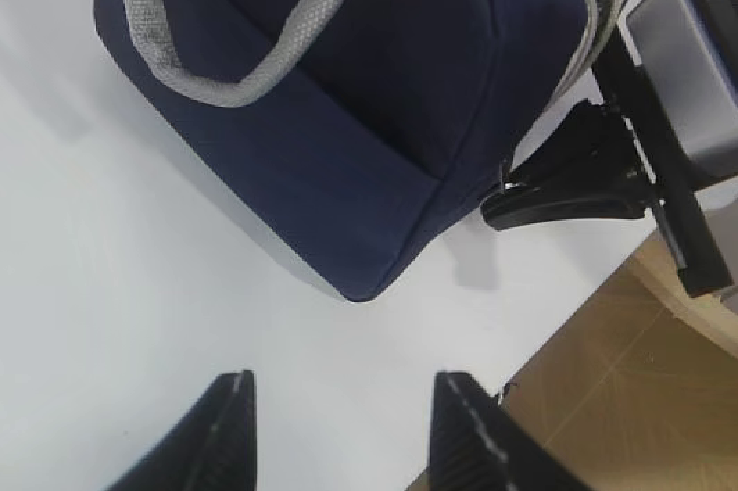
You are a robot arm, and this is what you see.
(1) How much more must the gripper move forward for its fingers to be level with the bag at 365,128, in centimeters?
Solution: 16.7 centimeters
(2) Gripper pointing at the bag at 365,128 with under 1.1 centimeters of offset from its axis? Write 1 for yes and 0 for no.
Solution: 0
